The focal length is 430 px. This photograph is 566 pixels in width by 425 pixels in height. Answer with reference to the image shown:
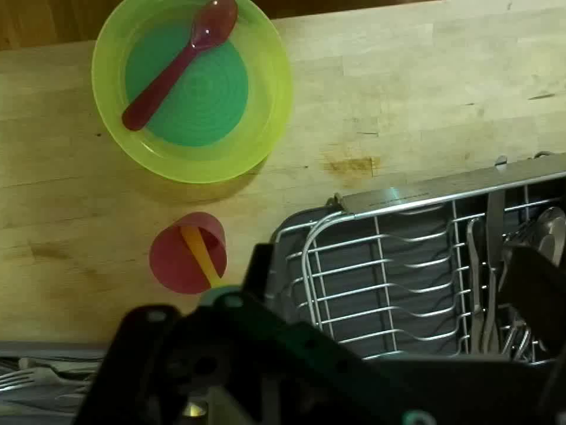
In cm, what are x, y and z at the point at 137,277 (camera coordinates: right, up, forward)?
(-17.6, -7.8, 53.5)

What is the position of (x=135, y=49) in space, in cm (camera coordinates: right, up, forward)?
(-14.1, 15.7, 42.6)

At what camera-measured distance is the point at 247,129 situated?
1.461 ft

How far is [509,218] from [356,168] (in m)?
0.19

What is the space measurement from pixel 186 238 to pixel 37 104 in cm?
21.7

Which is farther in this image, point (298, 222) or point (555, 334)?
point (298, 222)

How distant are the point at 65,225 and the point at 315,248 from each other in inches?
11.41

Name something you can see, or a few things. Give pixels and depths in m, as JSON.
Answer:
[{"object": "dish rack", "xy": [457, 183], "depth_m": 0.427}]

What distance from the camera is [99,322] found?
1.805 ft

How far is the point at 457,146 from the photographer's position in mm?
497

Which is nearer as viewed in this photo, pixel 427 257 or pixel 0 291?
pixel 427 257

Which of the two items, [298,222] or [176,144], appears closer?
[176,144]

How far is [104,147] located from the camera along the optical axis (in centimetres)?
49.2

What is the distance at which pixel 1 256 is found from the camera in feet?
1.72

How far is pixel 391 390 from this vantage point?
7.4cm

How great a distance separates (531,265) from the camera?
0.14m

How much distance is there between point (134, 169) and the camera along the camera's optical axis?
500 mm

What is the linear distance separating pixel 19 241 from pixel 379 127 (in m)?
0.43
